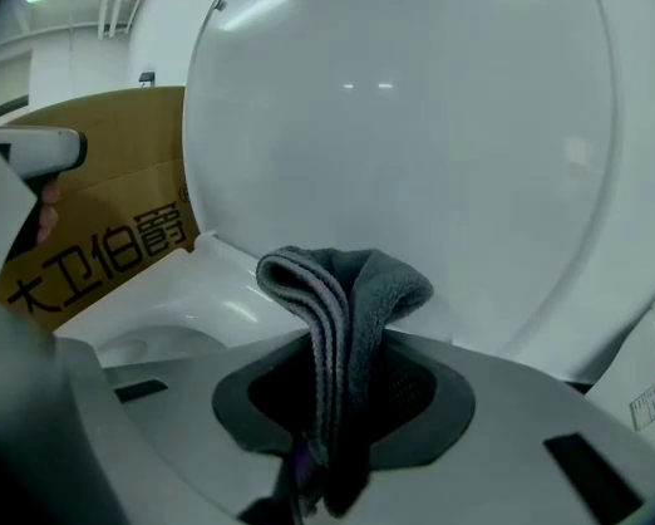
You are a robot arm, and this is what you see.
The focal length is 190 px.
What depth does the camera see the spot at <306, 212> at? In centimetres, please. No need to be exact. About 14 centimetres
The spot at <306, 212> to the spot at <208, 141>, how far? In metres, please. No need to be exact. About 0.15 metres
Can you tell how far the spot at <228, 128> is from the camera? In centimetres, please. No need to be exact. About 14 centimetres
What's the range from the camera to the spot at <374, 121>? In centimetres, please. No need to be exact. About 8 centimetres
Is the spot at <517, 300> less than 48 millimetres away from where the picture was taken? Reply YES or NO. NO
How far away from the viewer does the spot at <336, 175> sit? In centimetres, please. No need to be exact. About 11 centimetres
